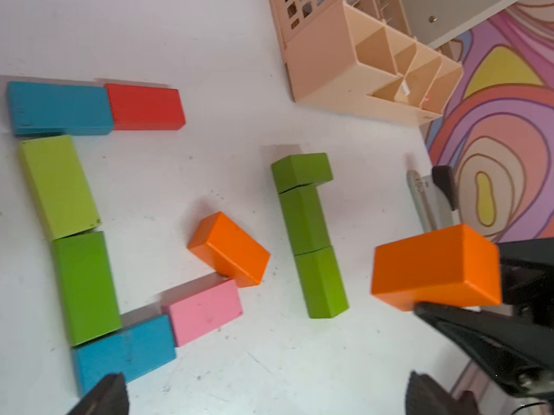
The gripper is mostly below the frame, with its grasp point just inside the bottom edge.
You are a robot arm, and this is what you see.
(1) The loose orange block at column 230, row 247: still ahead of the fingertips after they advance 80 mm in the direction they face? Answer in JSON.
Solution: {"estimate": true}
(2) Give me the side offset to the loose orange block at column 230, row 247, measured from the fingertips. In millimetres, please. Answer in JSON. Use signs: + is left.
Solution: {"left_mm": 26}
